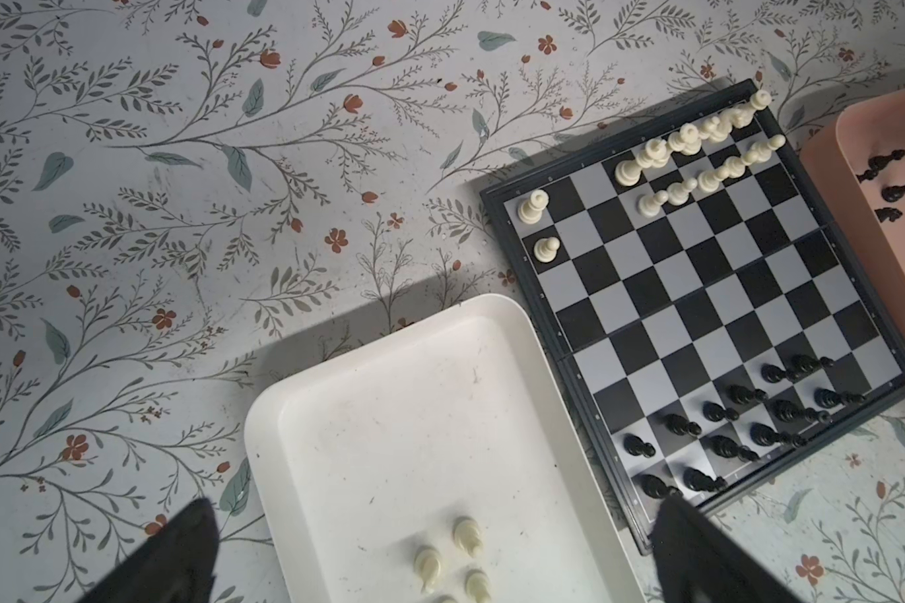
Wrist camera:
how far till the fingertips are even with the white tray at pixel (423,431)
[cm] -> approximately 16.4 centimetres
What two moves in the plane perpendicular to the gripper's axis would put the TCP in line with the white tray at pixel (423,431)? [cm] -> 0.5 centimetres left, 14.1 centimetres down
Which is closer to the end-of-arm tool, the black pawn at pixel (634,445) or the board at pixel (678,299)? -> the black pawn
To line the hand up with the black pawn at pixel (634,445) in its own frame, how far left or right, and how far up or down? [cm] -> 13.5 centimetres right, 14.3 centimetres down
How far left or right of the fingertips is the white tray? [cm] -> 0.5 centimetres left
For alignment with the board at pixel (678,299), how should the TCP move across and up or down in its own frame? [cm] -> 17.8 centimetres right, 7.4 centimetres down
